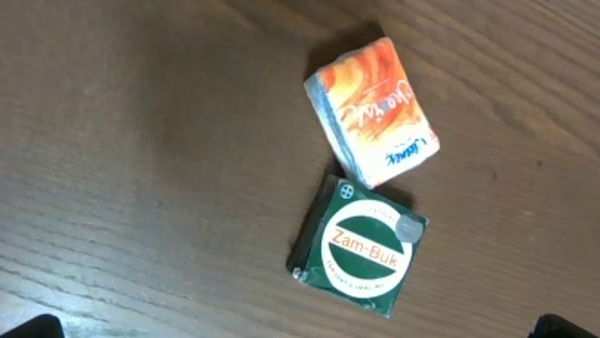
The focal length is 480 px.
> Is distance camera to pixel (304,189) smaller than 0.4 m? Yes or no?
yes
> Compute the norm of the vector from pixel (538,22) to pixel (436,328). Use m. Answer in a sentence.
A string stretched from pixel (538,22) to pixel (436,328) would measure 0.221 m.
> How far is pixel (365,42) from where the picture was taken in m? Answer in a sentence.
The range from the camera to pixel (365,42) is 0.300 m.
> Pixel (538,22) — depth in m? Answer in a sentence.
From where the picture was taken, pixel (538,22) is about 0.337 m away.
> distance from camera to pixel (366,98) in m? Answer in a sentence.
From where the picture was taken, pixel (366,98) is about 0.267 m away.
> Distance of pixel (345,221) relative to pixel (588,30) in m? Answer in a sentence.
Between pixel (588,30) and pixel (345,221), the distance is 0.238 m.
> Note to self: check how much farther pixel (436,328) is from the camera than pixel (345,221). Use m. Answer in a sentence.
The camera's distance to pixel (436,328) is greater than its distance to pixel (345,221) by 0.044 m.
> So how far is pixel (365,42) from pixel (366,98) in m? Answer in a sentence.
The real-world distance between pixel (365,42) and pixel (366,98) is approximately 0.051 m.
